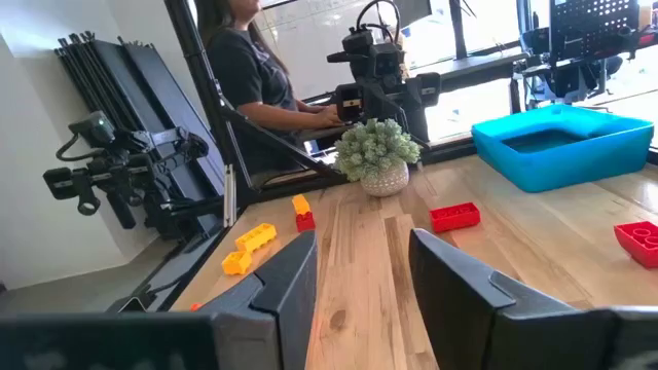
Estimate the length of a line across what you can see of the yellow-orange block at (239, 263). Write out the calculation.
True size ~ 4.1 cm
Edge pixels: (222, 263), (250, 263)
Apparent size = 250 - 222 = 28 px
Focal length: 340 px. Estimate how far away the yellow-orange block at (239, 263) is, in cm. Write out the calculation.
Depth = focal length * true size / apparent size = 340 * 4.1 / 28 = 49.8 cm
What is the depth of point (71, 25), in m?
2.479
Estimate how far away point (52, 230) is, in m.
2.555
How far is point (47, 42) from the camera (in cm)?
228.6
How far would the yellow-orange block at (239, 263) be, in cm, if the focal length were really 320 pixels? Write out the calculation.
Depth = focal length * true size / apparent size = 320 * 4.1 / 28 = 46.9 cm
